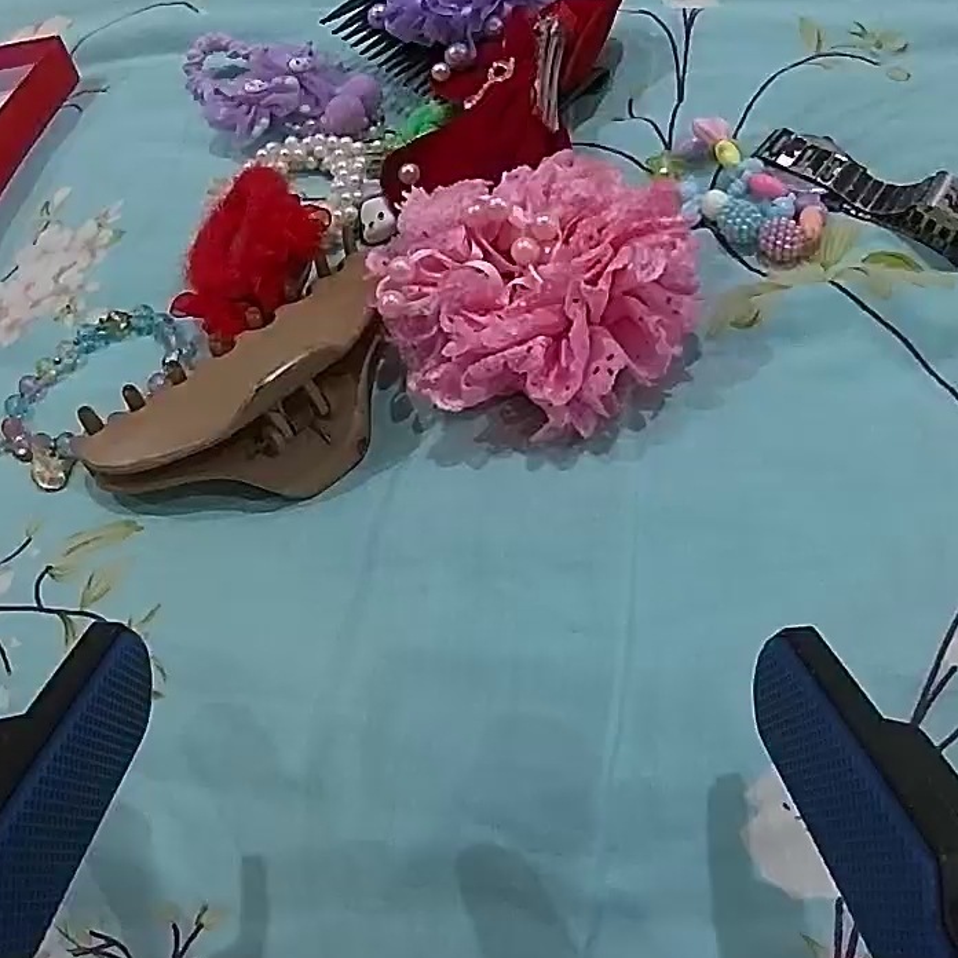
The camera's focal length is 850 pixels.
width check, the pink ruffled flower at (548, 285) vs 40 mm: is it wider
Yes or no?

Yes.

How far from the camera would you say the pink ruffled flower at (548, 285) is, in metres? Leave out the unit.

0.206

